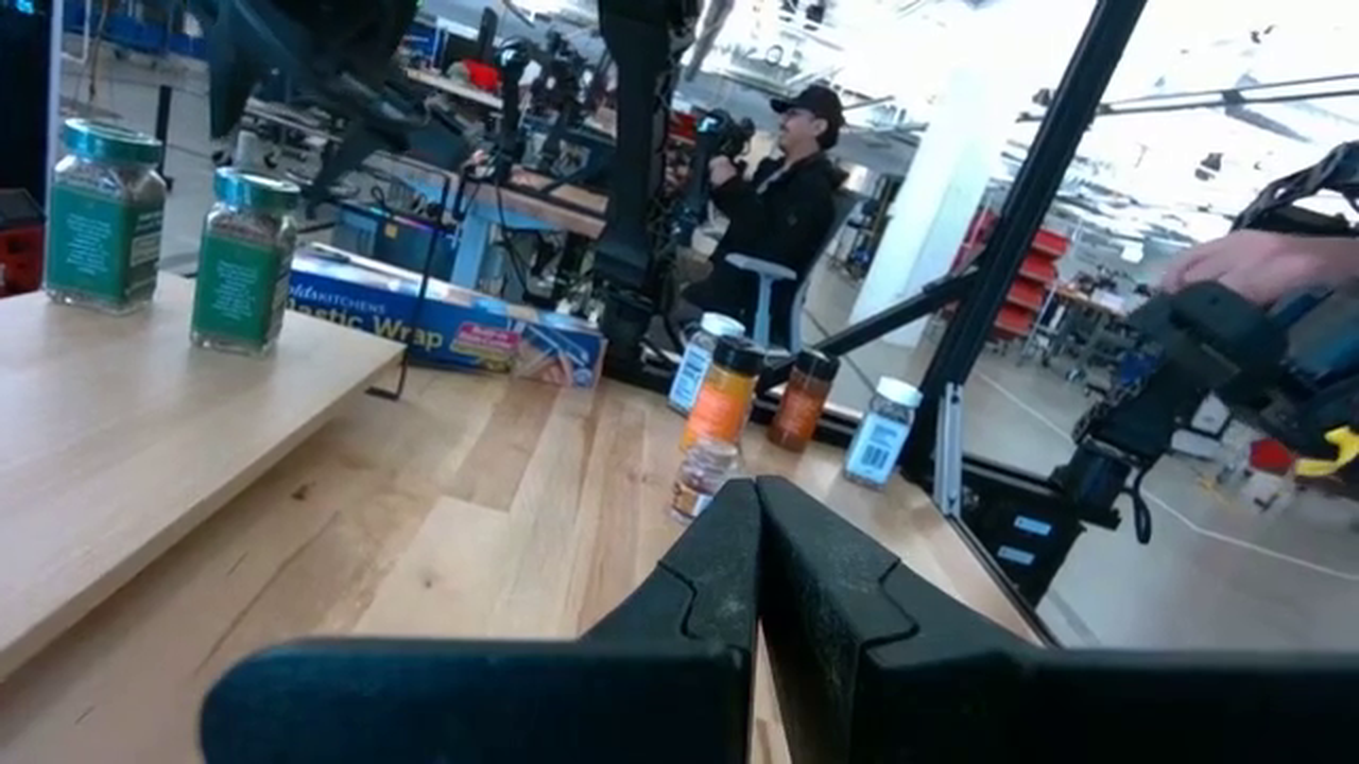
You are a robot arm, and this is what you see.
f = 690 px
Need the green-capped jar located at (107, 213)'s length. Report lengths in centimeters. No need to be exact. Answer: Maybe 11 cm.
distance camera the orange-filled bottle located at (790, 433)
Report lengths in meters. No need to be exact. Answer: It's 0.73 m away.
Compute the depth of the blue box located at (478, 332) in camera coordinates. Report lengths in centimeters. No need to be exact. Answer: Roughly 65 cm.
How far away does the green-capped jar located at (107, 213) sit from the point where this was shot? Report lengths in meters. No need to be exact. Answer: Maybe 0.40 m.
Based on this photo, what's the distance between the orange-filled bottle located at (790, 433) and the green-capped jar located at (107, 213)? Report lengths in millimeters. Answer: Looks like 577 mm.
